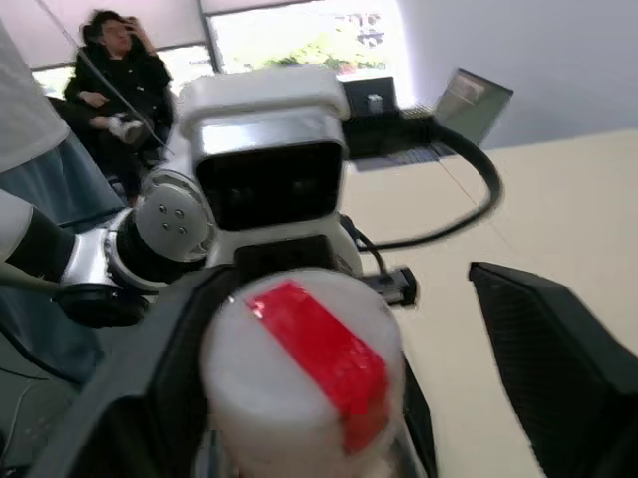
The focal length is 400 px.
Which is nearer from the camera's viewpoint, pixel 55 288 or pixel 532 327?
pixel 532 327

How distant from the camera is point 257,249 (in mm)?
137

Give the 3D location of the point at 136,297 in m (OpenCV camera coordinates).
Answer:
(-0.133, 0.044, 0.294)

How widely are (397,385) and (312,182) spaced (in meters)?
0.064

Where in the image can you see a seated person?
[115, 75]

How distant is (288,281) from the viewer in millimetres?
89

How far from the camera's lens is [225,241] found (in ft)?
0.441

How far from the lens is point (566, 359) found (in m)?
0.066

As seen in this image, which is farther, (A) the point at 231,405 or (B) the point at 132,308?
(B) the point at 132,308

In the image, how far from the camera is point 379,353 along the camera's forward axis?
0.076 meters

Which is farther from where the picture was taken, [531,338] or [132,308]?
[132,308]

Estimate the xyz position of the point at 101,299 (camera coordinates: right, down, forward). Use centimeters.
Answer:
(-15.3, 4.3, 28.1)

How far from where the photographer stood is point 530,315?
7.5cm

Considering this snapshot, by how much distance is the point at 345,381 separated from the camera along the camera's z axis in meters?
0.070

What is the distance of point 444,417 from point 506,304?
0.258 m

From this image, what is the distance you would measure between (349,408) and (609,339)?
0.151 ft

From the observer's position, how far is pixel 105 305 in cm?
28.3

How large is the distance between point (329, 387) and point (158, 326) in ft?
0.104
